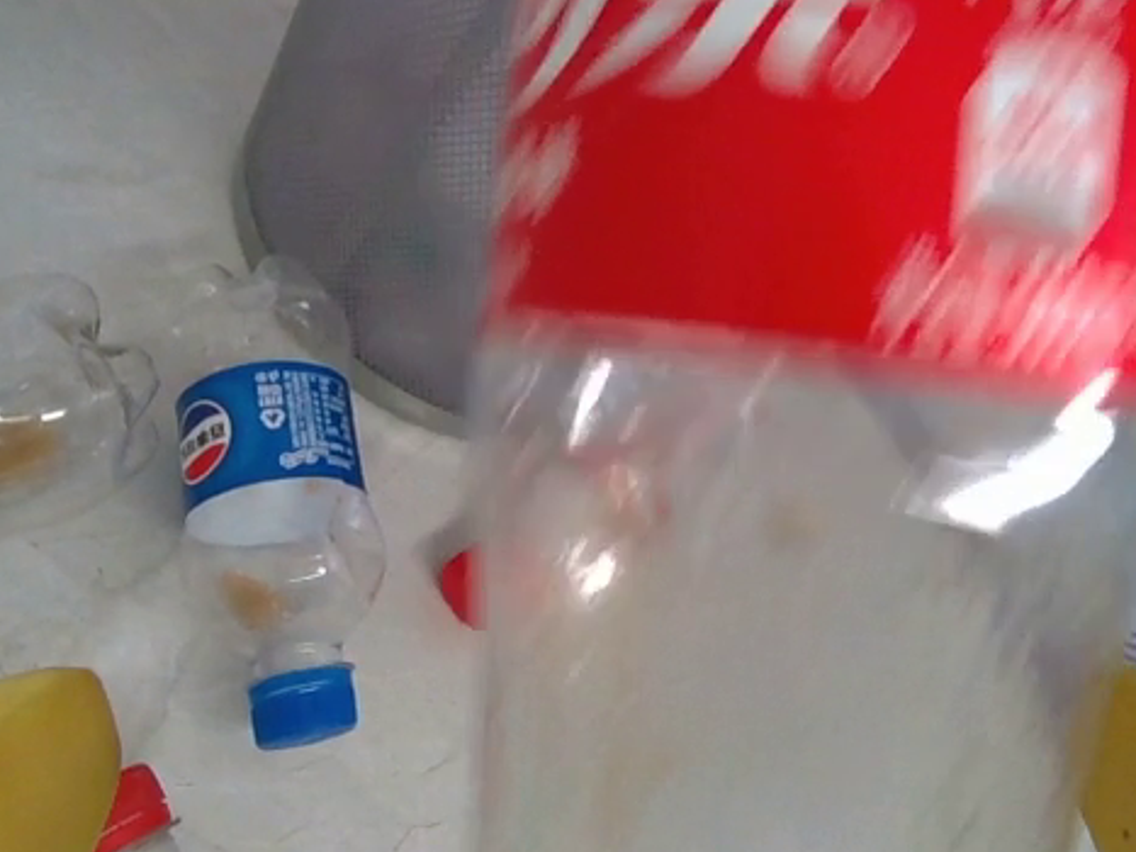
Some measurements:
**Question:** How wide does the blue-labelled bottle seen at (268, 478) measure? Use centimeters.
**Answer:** 5.4

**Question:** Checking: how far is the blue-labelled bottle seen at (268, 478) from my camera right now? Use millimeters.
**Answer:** 287

